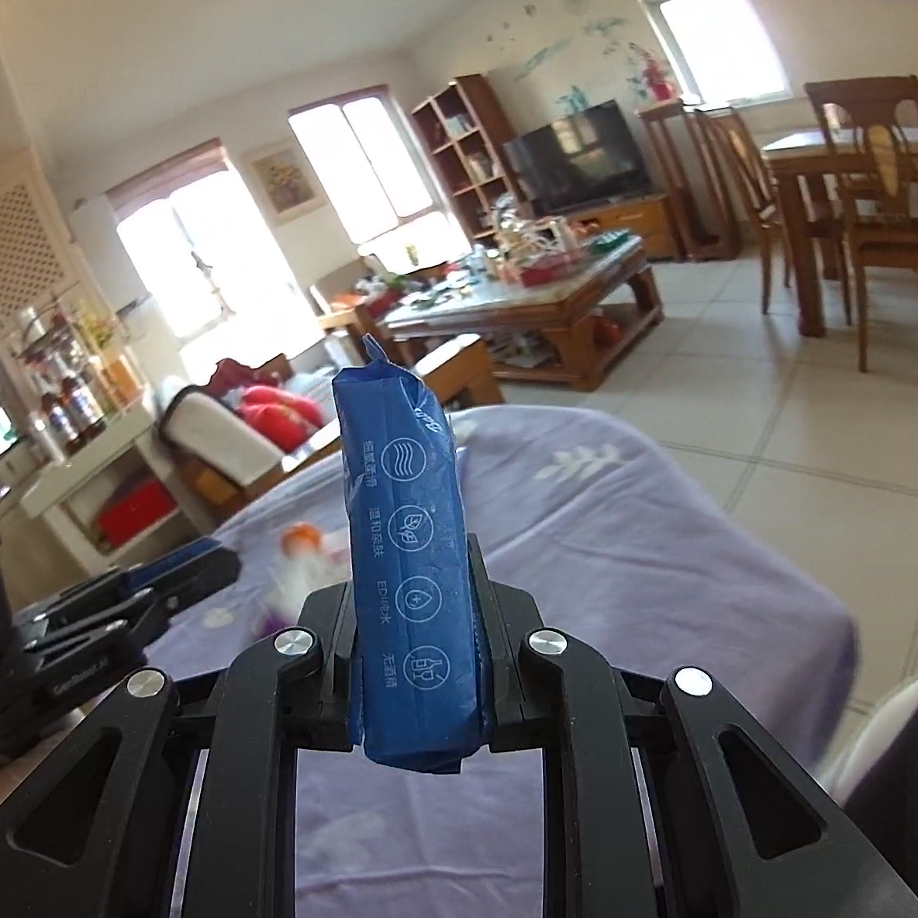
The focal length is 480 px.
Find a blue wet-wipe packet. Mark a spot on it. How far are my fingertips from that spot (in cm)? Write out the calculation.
Where the fingertips would meet: pixel (415, 573), depth ~ 12.9 cm
Blue wet-wipe packet: pixel (414, 579), depth ~ 8.5 cm
Ahead = object depth - fingertip depth = 8.5 - 12.9 = -4.4 cm
Right of the fingertips ~ -0.1 cm
Down from the fingertips ~ -1.1 cm
Distance = sqrt(ahead**2 + right**2 + down**2) = sqrt((-4.4)**2 + (-0.1)**2 + (-1.1)**2) = 4.5 cm
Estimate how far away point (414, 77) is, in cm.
375.7
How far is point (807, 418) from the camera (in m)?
1.110
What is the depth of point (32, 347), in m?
1.168
